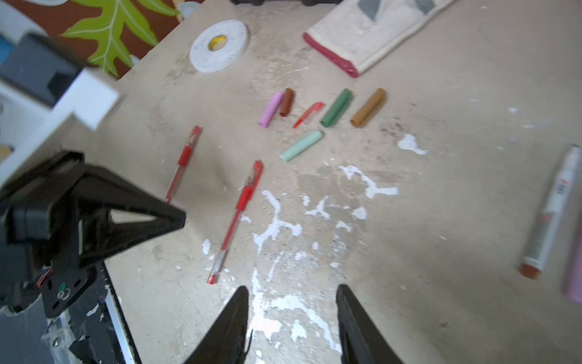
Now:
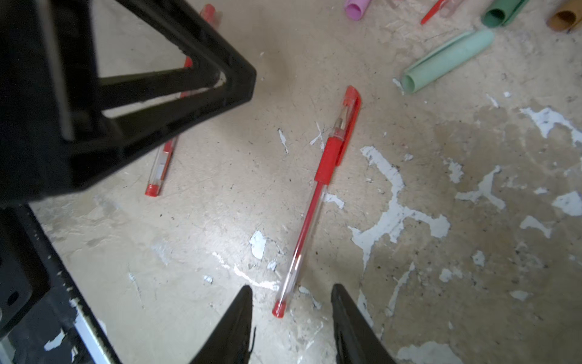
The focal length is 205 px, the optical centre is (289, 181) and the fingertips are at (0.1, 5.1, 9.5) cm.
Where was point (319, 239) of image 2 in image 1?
[236, 241]
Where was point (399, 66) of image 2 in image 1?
[283, 149]
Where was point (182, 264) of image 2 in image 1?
[166, 260]
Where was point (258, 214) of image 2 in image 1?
[208, 229]
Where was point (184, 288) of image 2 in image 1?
[165, 274]
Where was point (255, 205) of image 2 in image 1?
[208, 225]
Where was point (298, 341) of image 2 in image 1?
[220, 300]
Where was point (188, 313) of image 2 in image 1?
[165, 288]
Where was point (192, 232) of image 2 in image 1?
[174, 242]
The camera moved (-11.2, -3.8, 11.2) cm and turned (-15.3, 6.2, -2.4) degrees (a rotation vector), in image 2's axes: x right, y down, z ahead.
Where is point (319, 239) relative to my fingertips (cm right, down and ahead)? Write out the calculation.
Match in image 1: (236, 241)
Lens distortion: small
Corrected for the turn = (236, 241) rotated by (15.3, -6.2, 2.4) degrees = (213, 183)
Shift in x = 213 - 319 = -106 px
Pixels from centre = 213 - 289 = -76 px
Depth = (focal length × move right - pixels from centre × move ahead) / shift = (205 × (-11.2) - (-76) × 11.2) / (-106) = (-2296 - (-851.2)) / (-106) = -1444.8 / (-106) = 13.6 cm
Right of the camera ≈ 2.0 cm
Down from the camera ≈ 3.6 cm
Offset = (right, down, depth) - fingertips = (2.0, 3.6, 13.6) - (0.1, 5.1, 9.5) = (1.9, -1.5, 4.1) cm
Between the fingers? no
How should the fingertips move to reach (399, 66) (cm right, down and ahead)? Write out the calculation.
Match in image 1: (283, 149)
Lens distortion: small
Corrected for the turn = (283, 149) rotated by (15.3, -6.2, 2.4) degrees = (262, 88)
Shift in x = 262 - 399 = -137 px
Pixels from centre = 262 - 289 = -27 px
Depth = (focal length × move right - pixels from centre × move ahead) / shift = (205 × (-11.2) - (-27) × 11.2) / (-137) = (-2296 - (-302.4)) / (-137) = -1993.6 / (-137) = 14.6 cm
Right of the camera ≈ 7.9 cm
Down from the camera ≈ -7.6 cm
Offset = (right, down, depth) - fingertips = (7.9, -7.6, 14.6) - (0.1, 5.1, 9.5) = (7.8, -12.7, 5.1) cm
Between the fingers? no
